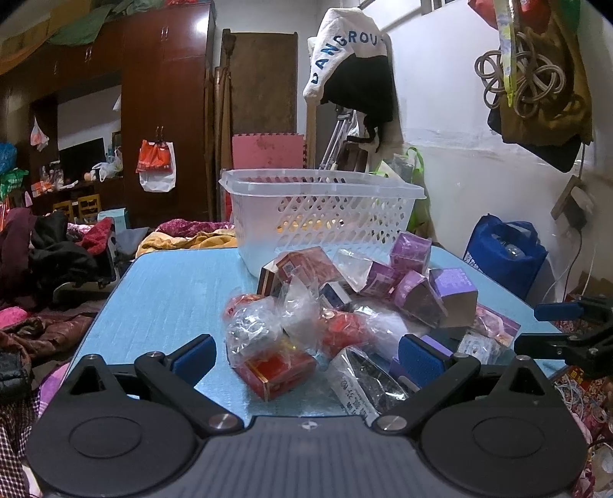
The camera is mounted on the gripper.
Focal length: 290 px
The distance from the camera to the point at (72,263) comes out to 704 millimetres.
The camera sees the point at (433,456) at a depth of 46 millimetres.
The distance between the lens and the point at (228,100) is 2417 millimetres.
The point at (410,404) lies at roughly 66 millimetres from the camera.
Measured point to point, the point at (72,263) and the point at (433,456) are 1031 millimetres apart.
Checking the point at (489,105) against the point at (431,92), the one with less depth is the point at (489,105).
Relative to the camera, the point at (236,30) sits at a depth of 2166 millimetres.
